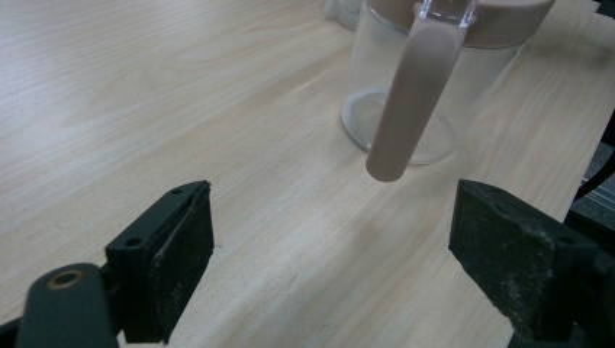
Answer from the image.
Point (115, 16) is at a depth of 26.6 centimeters.
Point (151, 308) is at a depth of 6.3 centimeters.
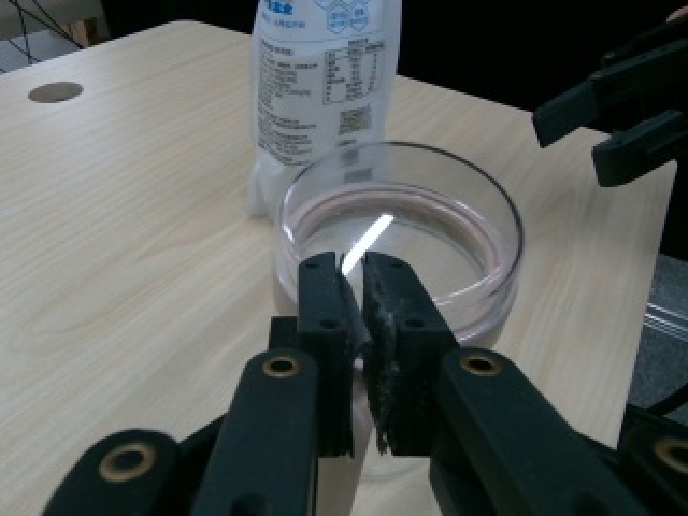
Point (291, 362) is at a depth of 7.2 centimeters.
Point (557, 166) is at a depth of 38.8 centimeters.
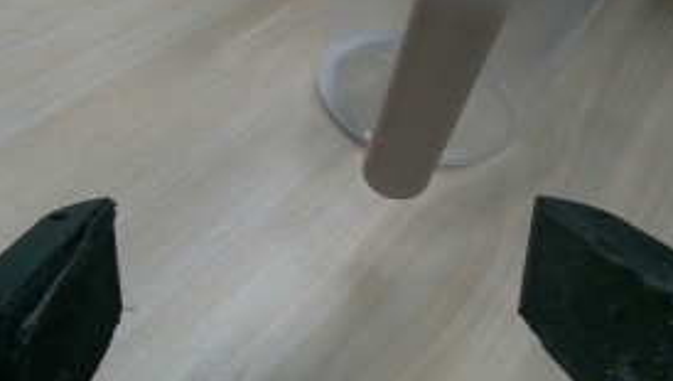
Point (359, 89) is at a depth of 17.2 centimeters.
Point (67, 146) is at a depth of 16.3 centimeters.
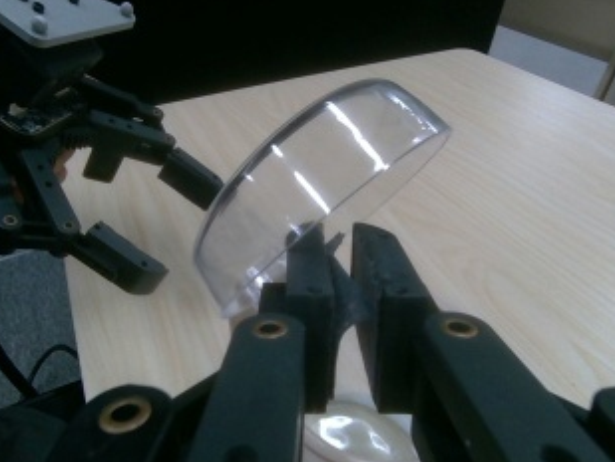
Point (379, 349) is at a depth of 8.0 centimeters.
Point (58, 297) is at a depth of 103.0 centimeters.
